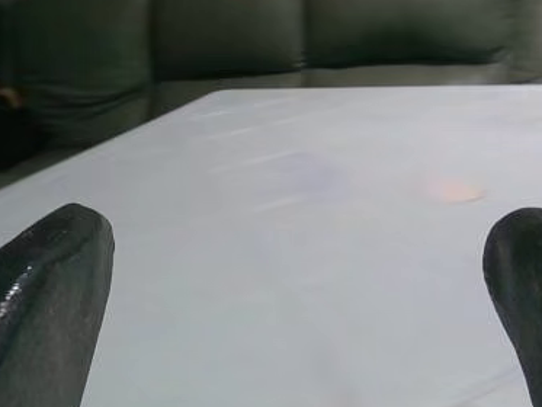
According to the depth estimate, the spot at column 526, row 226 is 3.7in from the camera.
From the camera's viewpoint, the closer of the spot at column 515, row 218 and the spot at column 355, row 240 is the spot at column 515, row 218.
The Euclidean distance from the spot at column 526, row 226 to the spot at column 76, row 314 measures 2.7in.
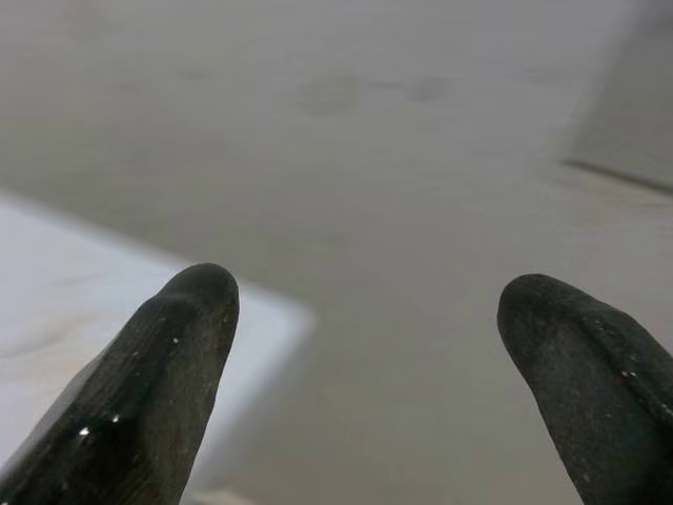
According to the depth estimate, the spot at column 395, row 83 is 16.6in from the camera.
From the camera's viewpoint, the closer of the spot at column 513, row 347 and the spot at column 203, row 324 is the spot at column 203, row 324.
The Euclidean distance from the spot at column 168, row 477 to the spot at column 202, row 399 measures 0.6in.
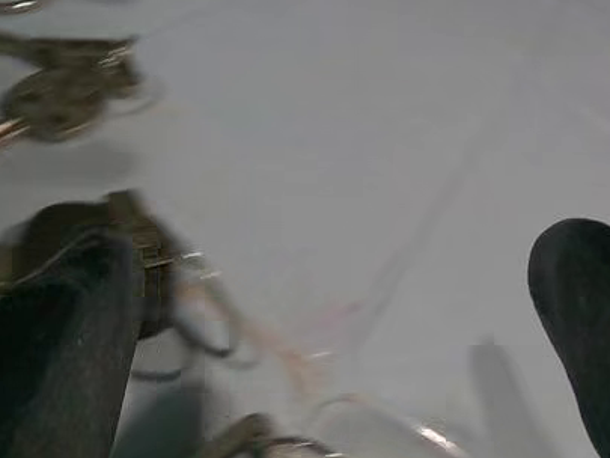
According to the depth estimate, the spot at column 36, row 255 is 5.1in from the camera.
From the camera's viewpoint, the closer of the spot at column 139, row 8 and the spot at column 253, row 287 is the spot at column 253, row 287.
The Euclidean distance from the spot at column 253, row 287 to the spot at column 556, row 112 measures 8.0in.
